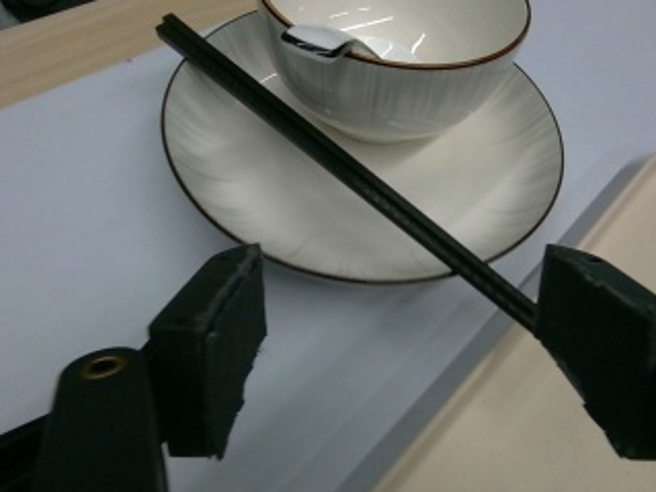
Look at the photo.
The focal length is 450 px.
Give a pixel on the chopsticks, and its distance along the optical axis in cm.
x=359, y=175, 16.4cm
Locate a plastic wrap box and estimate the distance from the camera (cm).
not in frame
